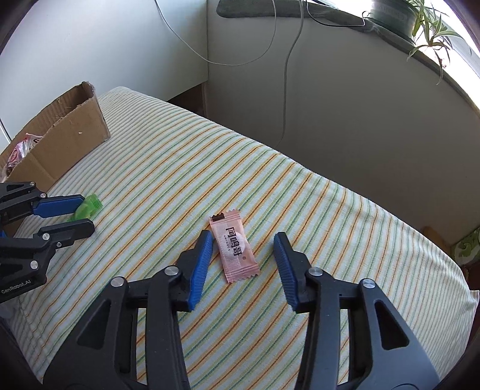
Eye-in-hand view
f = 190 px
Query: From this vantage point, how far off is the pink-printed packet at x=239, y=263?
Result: 0.113m
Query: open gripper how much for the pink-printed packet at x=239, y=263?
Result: 0.019m
